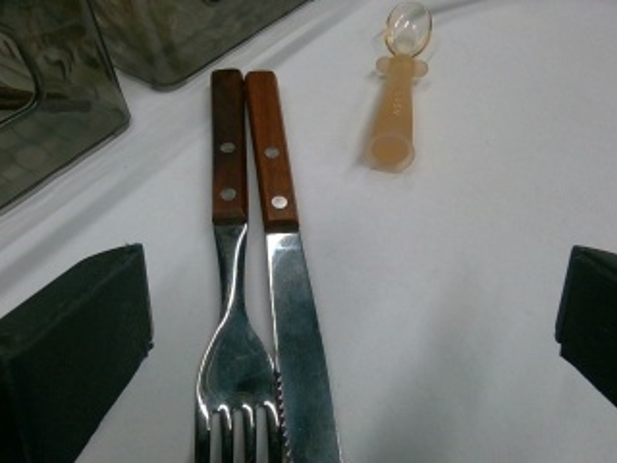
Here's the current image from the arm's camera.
**Question:** Distance from the knife at pixel 288,290 to the fork at pixel 232,290?
**Answer:** Roughly 0.7 in.

**Question:** Checking: how far is the fork at pixel 232,290 from my camera right now?
**Answer:** Roughly 5.6 in.

**Question:** depth check: the knife at pixel 288,290 beyond the small spoon at pixel 396,95? (yes/no)
**Answer:** No.

**Question:** What's the spatial distance between the small spoon at pixel 396,95 and the surface at 436,170?
**Answer:** Roughly 1.7 in.

**Question:** Need the camera-distance difference: the surface at 573,170 minus the surface at 195,245.
**Answer:** Roughly 1.2 in.

**Question:** Give me the depth of the surface at 392,178.
**Answer:** Roughly 7.2 in.

